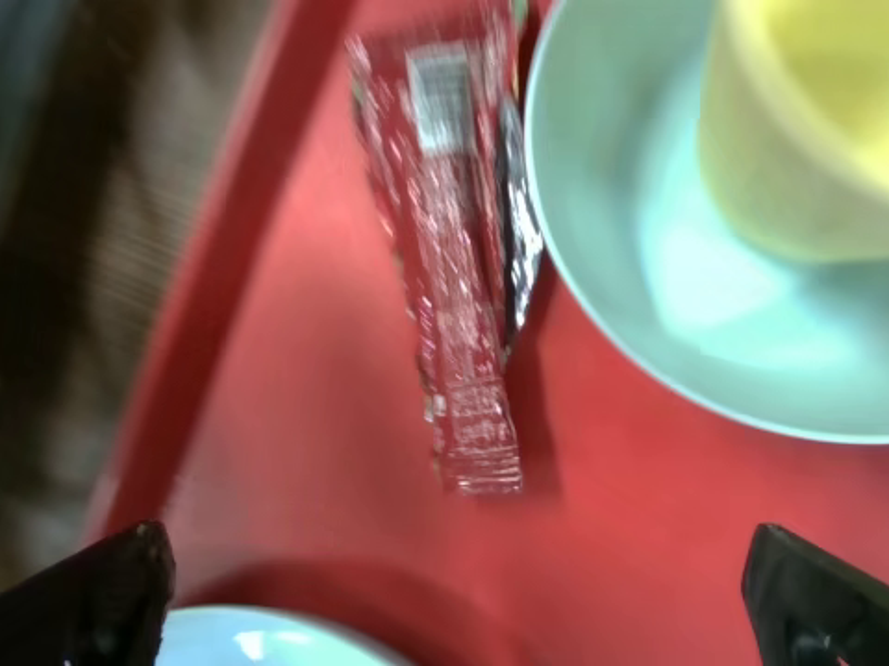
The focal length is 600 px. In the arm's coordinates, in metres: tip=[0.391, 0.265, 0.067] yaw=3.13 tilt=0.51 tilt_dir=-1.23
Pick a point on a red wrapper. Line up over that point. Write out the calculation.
Red wrapper: pixel (436, 71)
Spot straight below the gripper: (505, 472)
Error right in the picture ≈ -0.020 m
Error up in the picture ≈ 0.113 m
Picture right, in the arm's axes = (cos(yaw), sin(yaw)) = (cos(3.13), sin(3.13)) = (-1.000, 0.012)
Picture up, in the arm's axes = (-sin(yaw), cos(yaw)) = (-0.012, -1.000)
Move = error right · picture right + error up · picture up = -0.020 · (-1.000, 0.012) + 0.113 · (-0.012, -1.000) = (0.019, -0.113) m
Goal = tip + move = (0.391, 0.265) + (0.019, -0.113) = (0.410, 0.152) m
Length of the move = √(0.019² + (-0.113)²) = 0.115 m
Lined up to begin with (within 0.02 m)? 0.115 ≥ 0.02, so no
